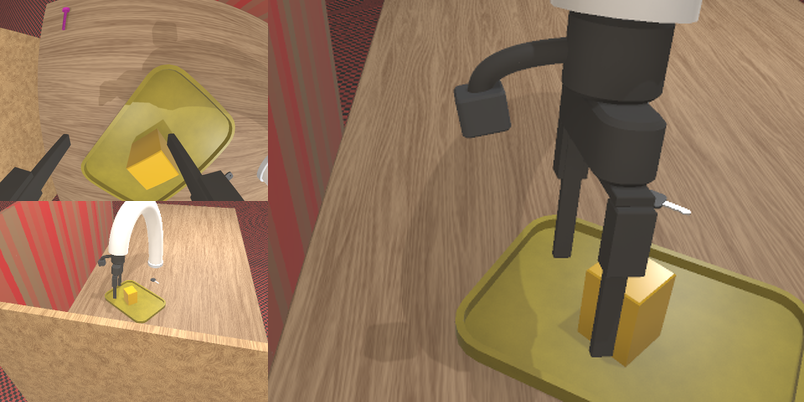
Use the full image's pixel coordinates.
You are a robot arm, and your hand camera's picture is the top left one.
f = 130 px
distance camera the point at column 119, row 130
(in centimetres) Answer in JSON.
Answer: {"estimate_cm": 22.2}
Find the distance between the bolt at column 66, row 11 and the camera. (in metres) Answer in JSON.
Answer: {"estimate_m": 0.189}
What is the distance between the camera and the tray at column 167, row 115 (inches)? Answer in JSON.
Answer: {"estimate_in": 8.3}
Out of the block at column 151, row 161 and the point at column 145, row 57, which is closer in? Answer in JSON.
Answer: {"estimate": "block at column 151, row 161"}
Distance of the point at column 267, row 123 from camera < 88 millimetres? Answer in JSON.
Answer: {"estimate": false}
